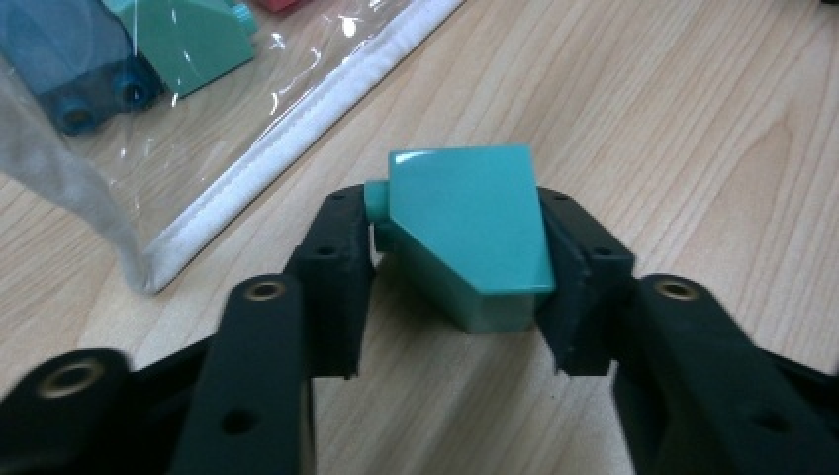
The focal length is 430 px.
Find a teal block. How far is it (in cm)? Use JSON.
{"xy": [466, 232], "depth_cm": 7.8}
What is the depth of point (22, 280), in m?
0.113
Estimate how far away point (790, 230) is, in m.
0.114
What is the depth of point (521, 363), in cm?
10.1
